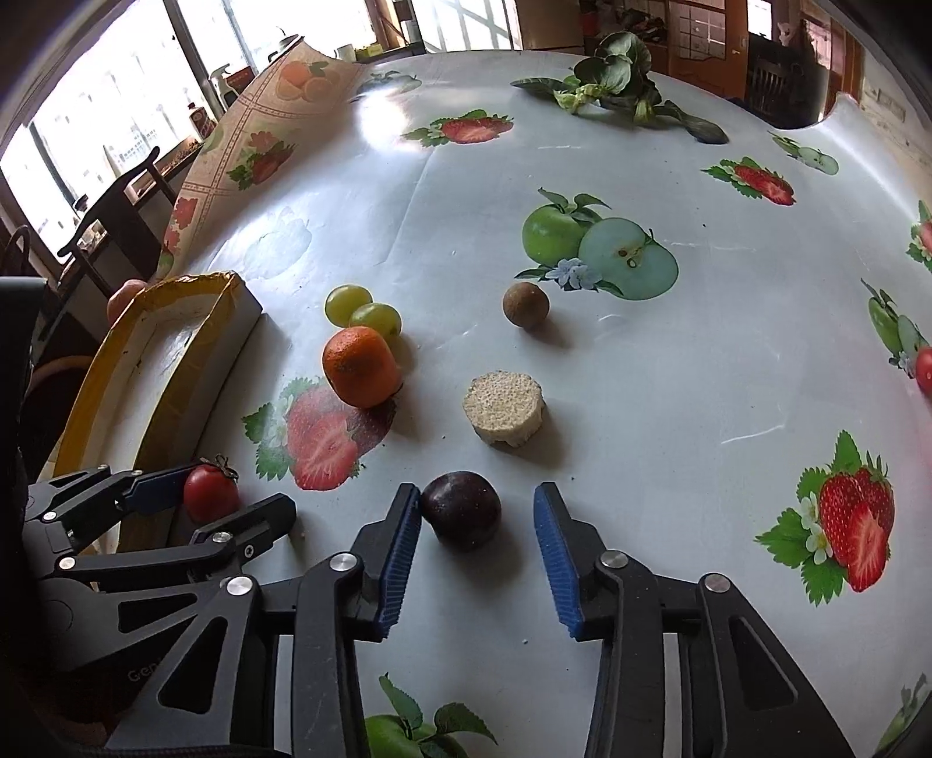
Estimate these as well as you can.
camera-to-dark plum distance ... 0.11m
